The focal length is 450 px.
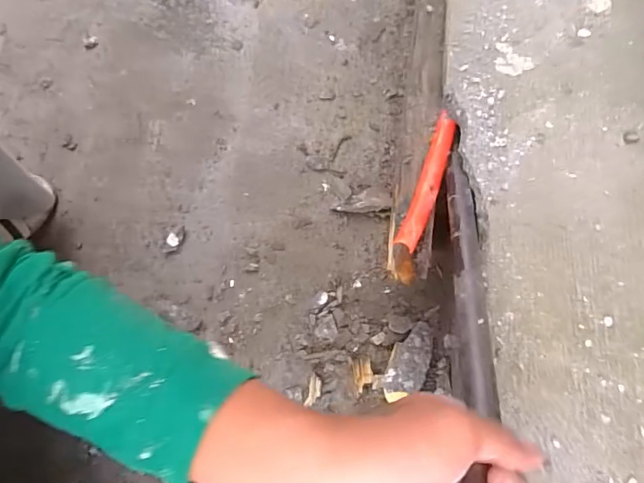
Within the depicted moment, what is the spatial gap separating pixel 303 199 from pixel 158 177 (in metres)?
0.231

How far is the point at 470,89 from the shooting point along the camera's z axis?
0.436 meters

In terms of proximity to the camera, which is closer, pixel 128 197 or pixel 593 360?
pixel 593 360

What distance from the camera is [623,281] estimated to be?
383 millimetres

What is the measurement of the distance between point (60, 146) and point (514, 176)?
0.610 m

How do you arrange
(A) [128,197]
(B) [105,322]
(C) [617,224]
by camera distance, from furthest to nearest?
(A) [128,197] → (C) [617,224] → (B) [105,322]

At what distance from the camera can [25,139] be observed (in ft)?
2.129

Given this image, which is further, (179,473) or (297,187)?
(297,187)

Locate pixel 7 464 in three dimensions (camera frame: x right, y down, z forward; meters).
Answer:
(-0.370, 0.262, 0.527)

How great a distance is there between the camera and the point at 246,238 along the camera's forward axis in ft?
1.776

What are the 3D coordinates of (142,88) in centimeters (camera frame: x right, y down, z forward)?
(-27.3, -23.1, 67.8)

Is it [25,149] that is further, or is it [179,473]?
[25,149]

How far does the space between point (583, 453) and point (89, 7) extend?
2.848 ft

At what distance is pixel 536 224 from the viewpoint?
39.6cm

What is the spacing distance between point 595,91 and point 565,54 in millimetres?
49

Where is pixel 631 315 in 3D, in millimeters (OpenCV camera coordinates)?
(258, 61, 374)

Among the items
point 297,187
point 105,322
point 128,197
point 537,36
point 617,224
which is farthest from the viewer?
point 128,197

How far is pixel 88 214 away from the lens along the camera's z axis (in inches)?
24.45

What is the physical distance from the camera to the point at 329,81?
0.611 metres

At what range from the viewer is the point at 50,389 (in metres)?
0.265

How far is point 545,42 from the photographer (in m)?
0.455

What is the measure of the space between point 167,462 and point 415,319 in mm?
329
